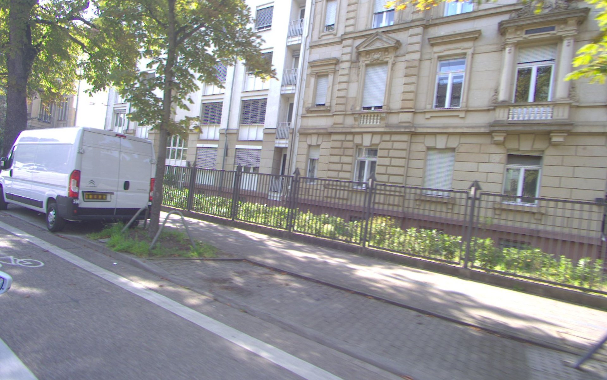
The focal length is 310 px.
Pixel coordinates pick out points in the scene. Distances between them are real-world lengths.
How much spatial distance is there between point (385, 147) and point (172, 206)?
1083 cm

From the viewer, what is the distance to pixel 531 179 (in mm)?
16142

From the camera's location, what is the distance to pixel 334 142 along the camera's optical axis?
1579 centimetres

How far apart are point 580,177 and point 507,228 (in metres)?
2.81

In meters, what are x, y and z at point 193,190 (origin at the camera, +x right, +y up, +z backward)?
(-4.50, 0.32, -12.67)

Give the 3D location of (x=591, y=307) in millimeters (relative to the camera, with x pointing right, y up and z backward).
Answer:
(5430, -1998, -5923)

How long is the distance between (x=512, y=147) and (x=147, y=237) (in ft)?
41.7

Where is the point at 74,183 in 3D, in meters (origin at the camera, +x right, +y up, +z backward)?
(-5.20, 0.34, -7.04)

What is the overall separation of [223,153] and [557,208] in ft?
56.5

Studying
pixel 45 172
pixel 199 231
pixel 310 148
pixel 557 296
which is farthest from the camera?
pixel 310 148

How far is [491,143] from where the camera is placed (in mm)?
12302

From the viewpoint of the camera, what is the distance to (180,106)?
7.28m

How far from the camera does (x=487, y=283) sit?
6844 mm

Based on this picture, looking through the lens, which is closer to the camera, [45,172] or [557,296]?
[557,296]

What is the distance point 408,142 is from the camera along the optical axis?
13.9 m

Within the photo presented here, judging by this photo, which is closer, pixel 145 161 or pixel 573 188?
pixel 145 161

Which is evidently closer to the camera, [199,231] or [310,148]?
[199,231]

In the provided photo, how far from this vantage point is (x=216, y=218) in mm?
11692

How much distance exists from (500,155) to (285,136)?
1057 cm

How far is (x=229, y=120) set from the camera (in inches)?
787

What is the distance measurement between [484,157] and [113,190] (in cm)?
1283

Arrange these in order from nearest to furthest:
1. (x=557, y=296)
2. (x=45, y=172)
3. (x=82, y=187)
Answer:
(x=557, y=296) < (x=82, y=187) < (x=45, y=172)

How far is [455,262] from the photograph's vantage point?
28.8ft
